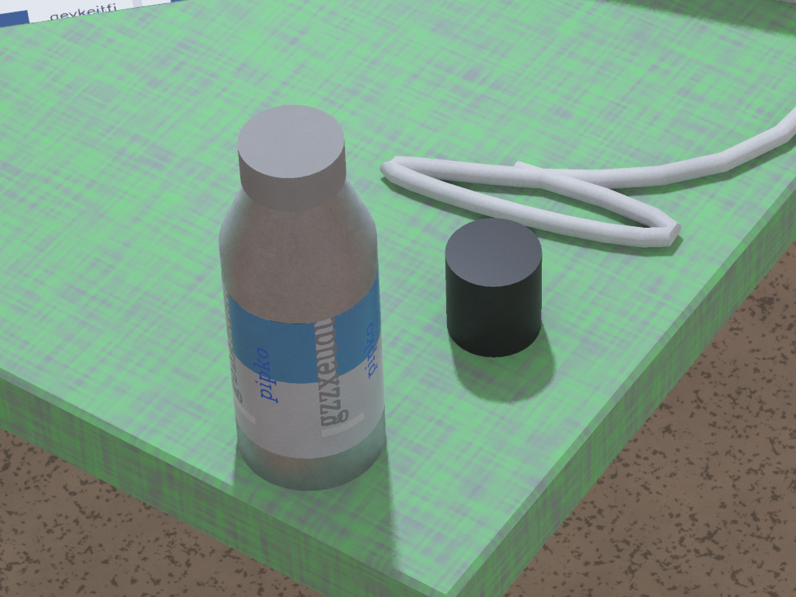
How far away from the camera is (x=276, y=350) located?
35.82 inches

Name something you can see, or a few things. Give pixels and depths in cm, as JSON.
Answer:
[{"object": "cylinder", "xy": [494, 287], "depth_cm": 96.7}]

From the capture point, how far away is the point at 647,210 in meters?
1.02

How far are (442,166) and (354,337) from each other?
142 mm

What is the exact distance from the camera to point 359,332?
914 mm

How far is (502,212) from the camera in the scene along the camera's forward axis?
1.03 m

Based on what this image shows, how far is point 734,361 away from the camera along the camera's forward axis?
1.88m

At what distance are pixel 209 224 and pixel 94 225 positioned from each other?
3.8cm

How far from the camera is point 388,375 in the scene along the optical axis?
98.5 cm

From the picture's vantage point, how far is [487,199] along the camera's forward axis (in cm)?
102.9

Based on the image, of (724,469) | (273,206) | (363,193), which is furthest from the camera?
(724,469)

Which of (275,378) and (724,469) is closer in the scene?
(275,378)

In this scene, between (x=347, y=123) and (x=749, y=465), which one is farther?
(x=749, y=465)

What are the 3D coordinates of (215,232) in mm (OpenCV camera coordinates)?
(-60, -22, 1031)

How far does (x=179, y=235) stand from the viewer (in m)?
1.03

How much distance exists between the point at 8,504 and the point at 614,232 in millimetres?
866

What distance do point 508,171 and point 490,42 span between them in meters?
0.07

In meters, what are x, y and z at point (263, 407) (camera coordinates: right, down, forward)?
(-0.040, 0.032, 0.931)
